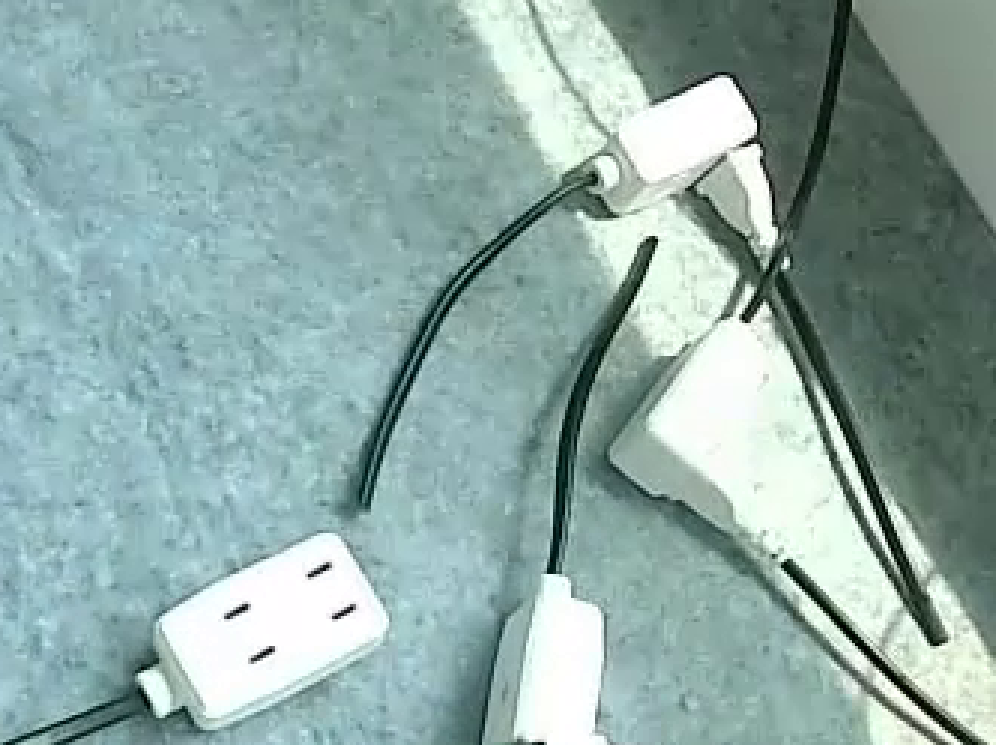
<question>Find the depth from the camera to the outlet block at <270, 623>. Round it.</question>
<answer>around 29cm</answer>
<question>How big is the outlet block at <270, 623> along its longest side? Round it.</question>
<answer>around 5cm</answer>
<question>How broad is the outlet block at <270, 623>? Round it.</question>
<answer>around 3cm</answer>
